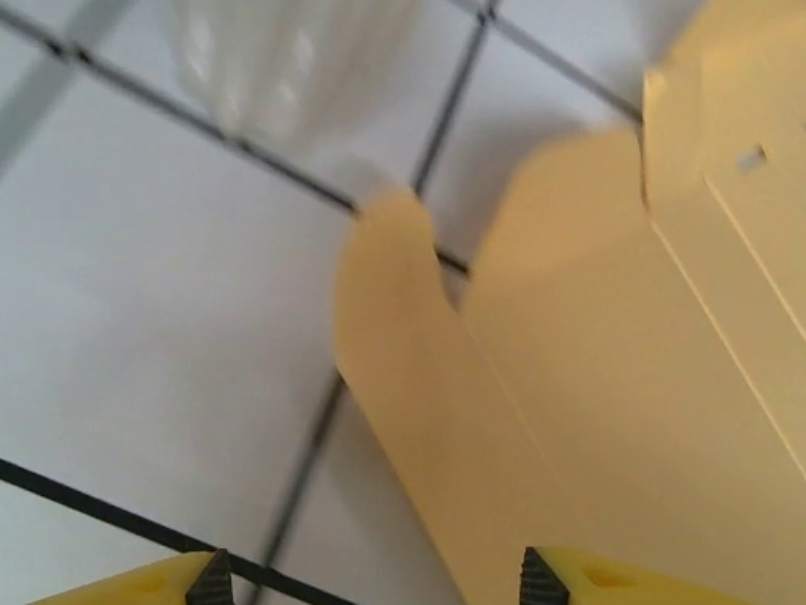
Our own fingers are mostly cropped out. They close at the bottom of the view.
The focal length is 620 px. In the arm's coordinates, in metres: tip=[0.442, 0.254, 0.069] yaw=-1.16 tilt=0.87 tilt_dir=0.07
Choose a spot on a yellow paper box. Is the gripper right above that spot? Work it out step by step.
Yellow paper box: at (639, 393)
Where the gripper would land: (286, 583)
Gap right in the image ≈ 0.111 m
Gap up in the image ≈ 0.054 m
Image right, in the arm's axes = (cos(yaw), sin(yaw)) = (cos(-1.16), sin(-1.16)) = (0.399, -0.917)
Image up, in the arm's axes = (-sin(yaw), cos(yaw)) = (0.917, 0.399)
Move = gap right · image right + gap up · image up = 0.111 · (0.399, -0.917) + 0.054 · (0.917, 0.399) = (0.094, -0.080) m
Target = tip + move = (0.442, 0.254) + (0.094, -0.080) = (0.536, 0.174) m
Distance to move = √(0.094² + (-0.080)²) = 0.123 m
Lined up (within 0.02 m)? 0.123 ≥ 0.02, so no
